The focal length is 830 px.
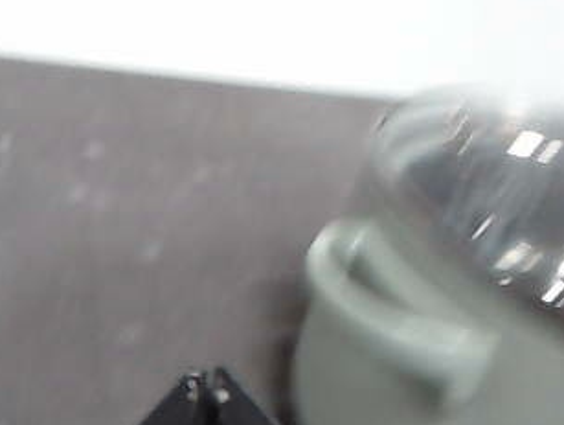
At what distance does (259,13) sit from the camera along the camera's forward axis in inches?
31.80

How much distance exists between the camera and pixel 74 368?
0.39 m

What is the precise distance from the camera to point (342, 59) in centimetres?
85.8

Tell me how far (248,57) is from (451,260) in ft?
1.93

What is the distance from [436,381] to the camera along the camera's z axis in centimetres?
26.9

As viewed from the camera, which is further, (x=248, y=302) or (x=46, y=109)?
(x=46, y=109)

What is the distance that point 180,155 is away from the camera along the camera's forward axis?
642 millimetres

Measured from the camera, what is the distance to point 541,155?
1.395 ft

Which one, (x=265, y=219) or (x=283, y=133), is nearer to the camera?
(x=265, y=219)

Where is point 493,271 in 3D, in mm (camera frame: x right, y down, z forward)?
(65, 18, 265)

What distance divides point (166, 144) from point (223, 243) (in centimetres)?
15.5

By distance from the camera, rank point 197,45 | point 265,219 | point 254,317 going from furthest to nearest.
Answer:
point 197,45 → point 265,219 → point 254,317

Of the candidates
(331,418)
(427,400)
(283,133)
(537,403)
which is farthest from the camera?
(283,133)

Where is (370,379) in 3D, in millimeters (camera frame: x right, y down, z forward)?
(31, 59, 298)

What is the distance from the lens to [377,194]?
315 mm

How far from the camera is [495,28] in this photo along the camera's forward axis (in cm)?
88.5

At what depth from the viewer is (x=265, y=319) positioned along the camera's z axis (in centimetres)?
46.7

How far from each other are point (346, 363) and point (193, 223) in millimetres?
254

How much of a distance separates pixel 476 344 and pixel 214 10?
23.45 inches

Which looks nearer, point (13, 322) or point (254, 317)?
point (13, 322)

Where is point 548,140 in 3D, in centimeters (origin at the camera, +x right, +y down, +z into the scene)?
(13.1, -3.5, 42.7)

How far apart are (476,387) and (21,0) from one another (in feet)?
2.00

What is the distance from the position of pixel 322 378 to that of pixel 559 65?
2.287 ft
